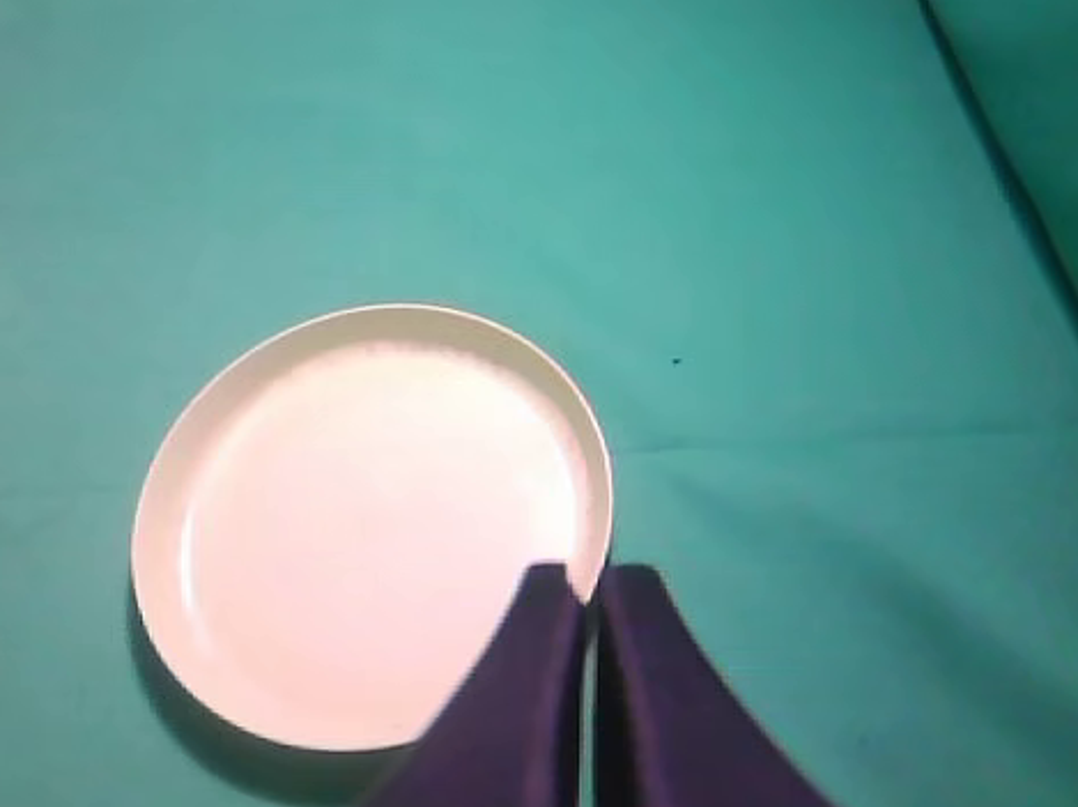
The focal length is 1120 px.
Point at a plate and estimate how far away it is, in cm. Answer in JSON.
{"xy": [359, 523], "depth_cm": 46.5}
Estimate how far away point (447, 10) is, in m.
0.62
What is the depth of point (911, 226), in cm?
53.1
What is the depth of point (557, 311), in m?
0.52
